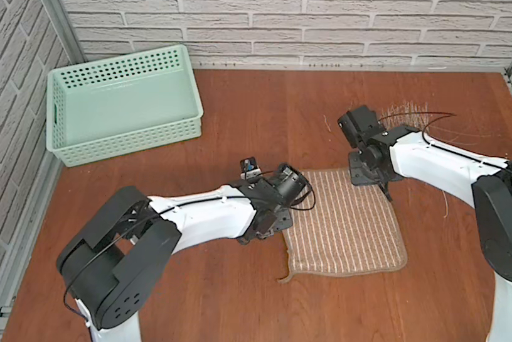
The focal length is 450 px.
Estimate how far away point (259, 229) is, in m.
0.690
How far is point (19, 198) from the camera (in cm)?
98.6
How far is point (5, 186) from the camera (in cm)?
93.2
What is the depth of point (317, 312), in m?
0.840
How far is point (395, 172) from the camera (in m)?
0.721
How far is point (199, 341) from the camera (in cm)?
80.9
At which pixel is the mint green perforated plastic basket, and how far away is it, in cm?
(142, 100), 117.9 cm
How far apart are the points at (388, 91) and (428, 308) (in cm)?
54.2
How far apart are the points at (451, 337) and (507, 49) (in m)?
0.768
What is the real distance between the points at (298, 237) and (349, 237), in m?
0.104
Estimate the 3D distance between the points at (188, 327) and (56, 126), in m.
0.540
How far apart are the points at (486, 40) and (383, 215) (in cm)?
57.6
